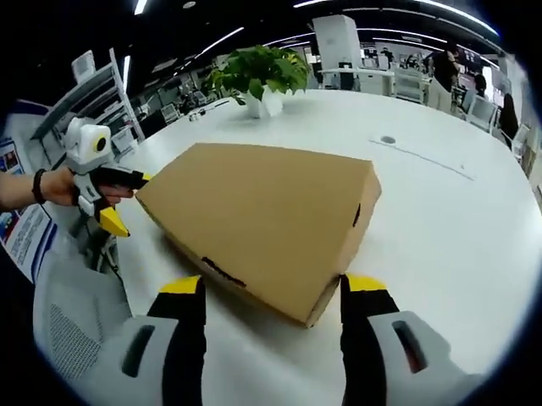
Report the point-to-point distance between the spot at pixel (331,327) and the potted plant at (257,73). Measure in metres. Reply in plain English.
~0.630m
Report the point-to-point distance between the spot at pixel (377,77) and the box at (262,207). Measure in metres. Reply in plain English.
~3.046m
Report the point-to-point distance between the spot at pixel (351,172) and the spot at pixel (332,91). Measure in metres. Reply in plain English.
~0.913m
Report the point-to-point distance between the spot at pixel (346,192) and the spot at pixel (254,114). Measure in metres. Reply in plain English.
~0.607m
